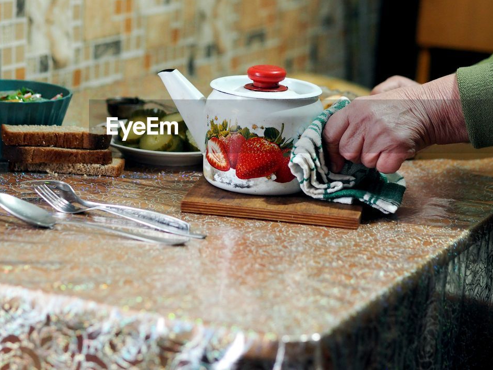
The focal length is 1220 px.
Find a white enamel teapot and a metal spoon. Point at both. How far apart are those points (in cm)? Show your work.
White enamel teapot: at (248, 126), depth ≈ 124.3 cm
Metal spoon: at (50, 219), depth ≈ 118.7 cm
Offset across the image ≈ 21.5 cm
Depth offset = 124.3 − 118.7 = 5.6 cm
Straight-line distance = √(offset across the image² + depth offset²) = √(21.5² + 5.6²) = 22.2 cm
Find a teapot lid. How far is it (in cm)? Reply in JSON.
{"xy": [265, 85], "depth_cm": 126.6}
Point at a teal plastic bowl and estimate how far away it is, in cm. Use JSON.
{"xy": [1, 112], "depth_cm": 138.6}
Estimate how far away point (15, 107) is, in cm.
138.9
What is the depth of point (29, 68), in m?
1.85
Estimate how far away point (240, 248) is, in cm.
114.5
